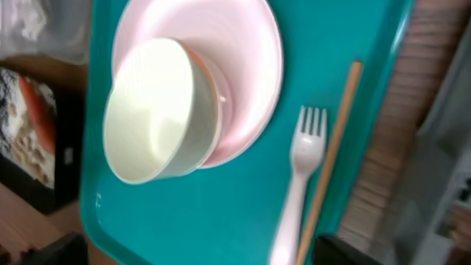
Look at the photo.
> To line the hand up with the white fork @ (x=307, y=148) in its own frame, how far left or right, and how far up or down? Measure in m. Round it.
0.09 m right; 0.03 m down.
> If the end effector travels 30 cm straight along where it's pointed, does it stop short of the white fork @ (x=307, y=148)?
Nope.
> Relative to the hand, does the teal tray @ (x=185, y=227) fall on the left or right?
Left.
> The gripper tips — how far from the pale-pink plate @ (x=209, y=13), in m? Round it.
0.23 m.
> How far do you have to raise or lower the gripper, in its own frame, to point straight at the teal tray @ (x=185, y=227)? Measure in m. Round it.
0.15 m down.
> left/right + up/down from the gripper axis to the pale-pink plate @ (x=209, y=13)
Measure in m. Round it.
0.01 m right; 0.07 m up.
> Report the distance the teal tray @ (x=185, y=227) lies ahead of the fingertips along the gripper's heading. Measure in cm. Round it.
18 cm.
